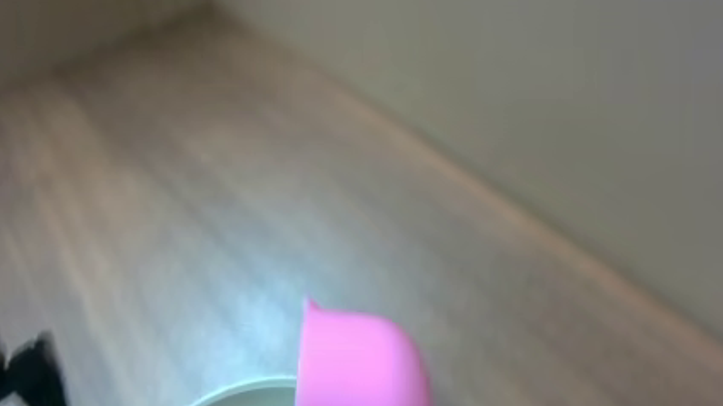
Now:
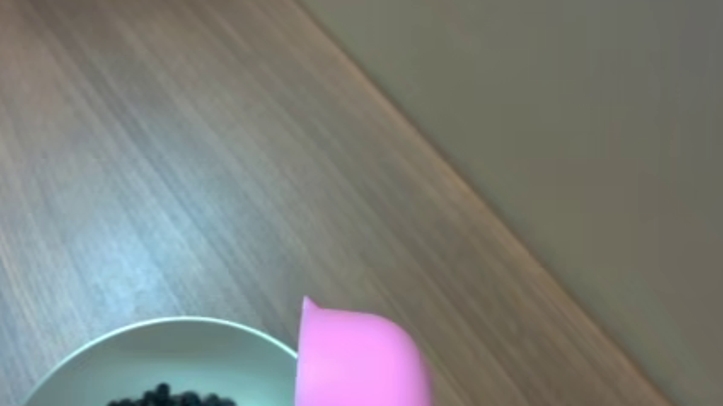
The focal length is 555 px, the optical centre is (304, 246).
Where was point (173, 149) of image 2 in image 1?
[243, 237]
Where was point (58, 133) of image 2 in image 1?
[146, 244]
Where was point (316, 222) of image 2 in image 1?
[381, 277]
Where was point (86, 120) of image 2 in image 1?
[167, 228]
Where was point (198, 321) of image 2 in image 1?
[269, 383]
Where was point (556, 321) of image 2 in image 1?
[647, 330]
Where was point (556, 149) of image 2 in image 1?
[600, 158]
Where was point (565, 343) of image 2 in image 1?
[662, 352]
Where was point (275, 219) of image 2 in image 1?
[342, 281]
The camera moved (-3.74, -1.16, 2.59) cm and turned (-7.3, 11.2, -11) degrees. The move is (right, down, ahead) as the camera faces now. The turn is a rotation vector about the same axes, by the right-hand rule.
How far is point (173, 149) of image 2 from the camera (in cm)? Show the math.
Same point in image 1: (243, 237)
Lens distortion: small
With the camera's turn undone = (243, 237) rotated by (7.3, -11.2, 11) degrees = (138, 141)
Disparity in x = 138 - 173 = -35 px
Pixels from centre = 138 - 304 = -166 px
Depth = (focal length * move right - pixels from centre * move ahead) / disparity = (555 * (-3.74) - (-166) * 2.59) / (-35) = (-2075.7 - (-429.94)) / (-35) = -1645.76 / (-35) = 47.0 cm
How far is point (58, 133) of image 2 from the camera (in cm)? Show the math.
Same point in image 1: (146, 244)
Lens distortion: small
With the camera's turn undone = (146, 244) rotated by (7.3, -11.2, 11) degrees = (29, 126)
Disparity in x = 29 - 58 = -29 px
Pixels from centre = 29 - 304 = -275 px
Depth = (focal length * move right - pixels from centre * move ahead) / disparity = (555 * (-3.74) - (-275) * 2.59) / (-29) = (-2075.7 - (-712.25)) / (-29) = -1363.45 / (-29) = 47.0 cm
